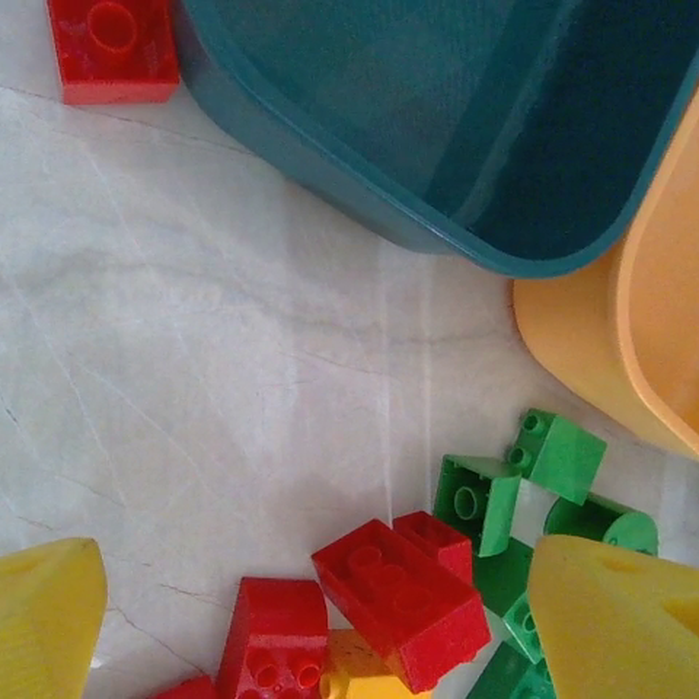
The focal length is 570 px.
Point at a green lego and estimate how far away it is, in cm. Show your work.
Pixel: (476, 488)
Edge pixels: (435, 497), (513, 512)
Apparent size = √((513 - 435)² + (512 - 497)²) = 79 px
True size ≈ 3.2 cm
Depth = focal length × true size / apparent size = 570 × 3.2 / 79 = 23.1 cm
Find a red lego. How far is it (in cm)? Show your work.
Pixel: (412, 610)
Edge pixels: (361, 633), (440, 566)
Apparent size = √((440 - 361)² + (633 - 566)²) = 104 px
True size ≈ 3.4 cm
Depth = focal length × true size / apparent size = 570 × 3.4 / 104 = 18.6 cm
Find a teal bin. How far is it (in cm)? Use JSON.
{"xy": [492, 131], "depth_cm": 23.4}
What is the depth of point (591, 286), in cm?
19.6
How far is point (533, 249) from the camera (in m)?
0.201
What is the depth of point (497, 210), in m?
0.234
